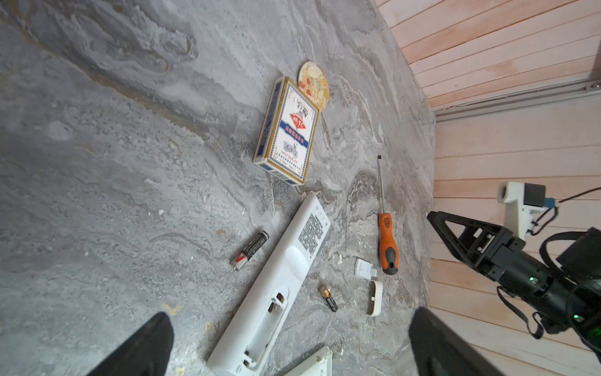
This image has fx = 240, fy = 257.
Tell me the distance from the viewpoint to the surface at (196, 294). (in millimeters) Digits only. 191
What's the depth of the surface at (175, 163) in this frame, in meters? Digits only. 0.179
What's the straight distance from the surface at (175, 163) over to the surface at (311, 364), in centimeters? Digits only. 25.2
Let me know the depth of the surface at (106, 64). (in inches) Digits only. 5.8
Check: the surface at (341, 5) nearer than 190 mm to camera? No.
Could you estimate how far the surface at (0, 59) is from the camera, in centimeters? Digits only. 11.4
